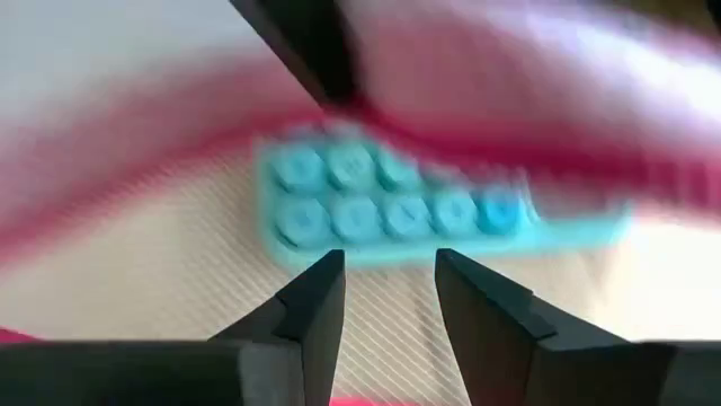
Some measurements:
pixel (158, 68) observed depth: 0.17m
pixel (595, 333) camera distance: 0.06m
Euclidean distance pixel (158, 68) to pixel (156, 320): 0.11m
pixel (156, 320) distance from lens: 0.14m
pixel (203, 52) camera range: 0.18m
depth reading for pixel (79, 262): 0.15m
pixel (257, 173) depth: 0.16m
